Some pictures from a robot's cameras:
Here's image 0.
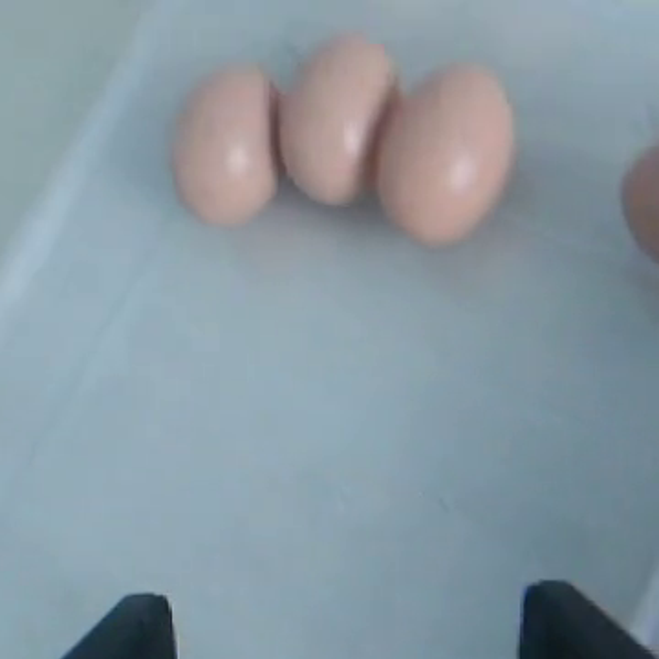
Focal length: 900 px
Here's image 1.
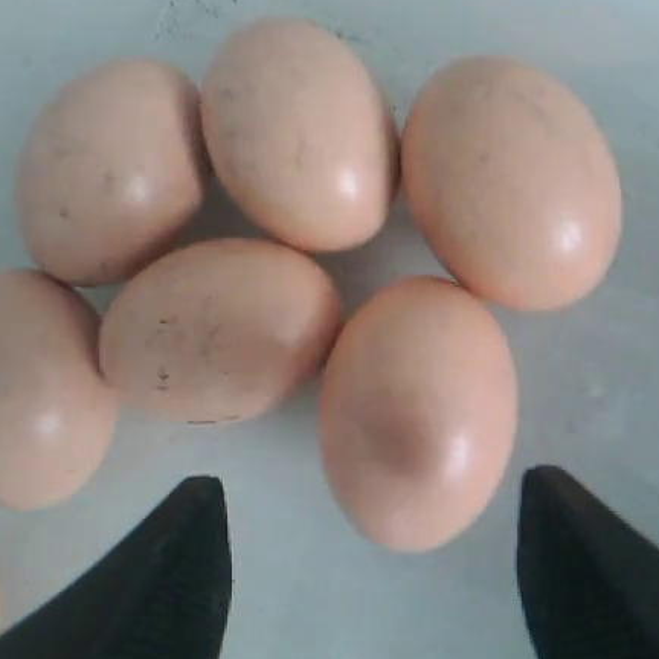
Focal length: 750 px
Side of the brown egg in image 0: left.
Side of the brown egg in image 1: right.
